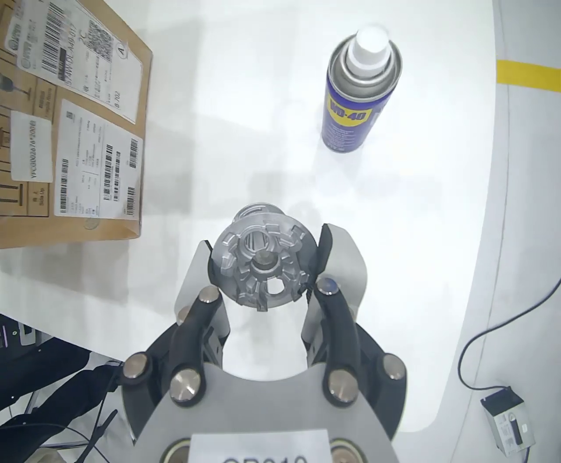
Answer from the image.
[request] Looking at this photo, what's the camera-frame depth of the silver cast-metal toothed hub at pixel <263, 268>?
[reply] About 10.4cm from the camera.
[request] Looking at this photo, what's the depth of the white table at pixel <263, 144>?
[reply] About 23.4cm from the camera.
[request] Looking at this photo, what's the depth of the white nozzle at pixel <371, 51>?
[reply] About 10.4cm from the camera.
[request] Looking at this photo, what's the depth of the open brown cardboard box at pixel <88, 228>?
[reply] About 20.4cm from the camera.
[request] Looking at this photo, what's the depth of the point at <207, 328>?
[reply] About 7.6cm from the camera.
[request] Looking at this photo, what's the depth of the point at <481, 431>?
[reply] About 72.5cm from the camera.
